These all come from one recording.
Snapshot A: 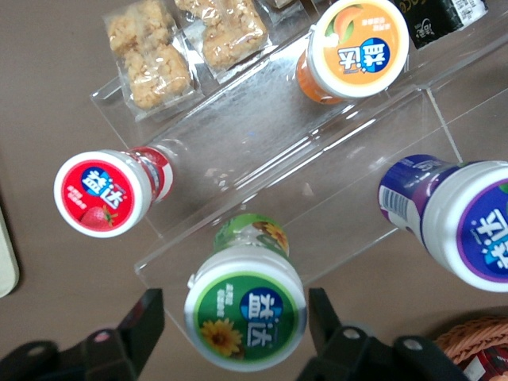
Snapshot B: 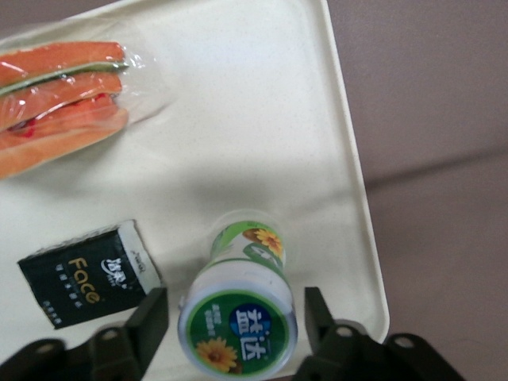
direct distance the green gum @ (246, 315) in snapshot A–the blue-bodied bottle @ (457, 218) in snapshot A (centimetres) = 10
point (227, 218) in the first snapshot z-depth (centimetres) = 21
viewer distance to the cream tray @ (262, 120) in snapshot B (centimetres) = 19
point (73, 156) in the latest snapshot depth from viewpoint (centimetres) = 20
